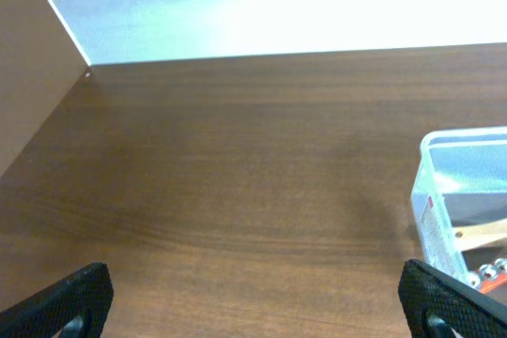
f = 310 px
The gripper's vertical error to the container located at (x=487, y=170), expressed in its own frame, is 7.7 centimetres down.
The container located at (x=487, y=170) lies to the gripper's right.
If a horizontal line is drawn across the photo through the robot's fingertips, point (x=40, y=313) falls below it.
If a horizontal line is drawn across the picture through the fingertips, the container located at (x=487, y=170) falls above it.
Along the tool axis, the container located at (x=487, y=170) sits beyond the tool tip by 23.2 centimetres.
